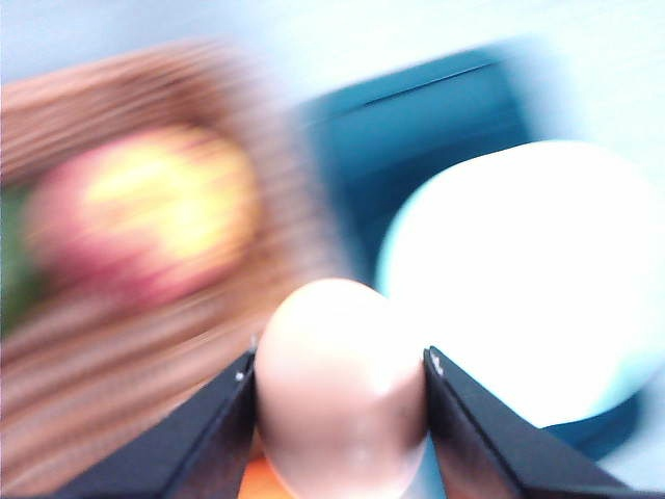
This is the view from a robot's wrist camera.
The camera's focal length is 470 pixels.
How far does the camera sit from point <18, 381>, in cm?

22.9 cm.

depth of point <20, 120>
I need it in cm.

20.6 cm.

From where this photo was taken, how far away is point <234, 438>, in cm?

10.0 cm.

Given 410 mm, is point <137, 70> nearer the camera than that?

Yes.

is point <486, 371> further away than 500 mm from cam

No.

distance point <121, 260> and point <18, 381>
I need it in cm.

10.0 cm.

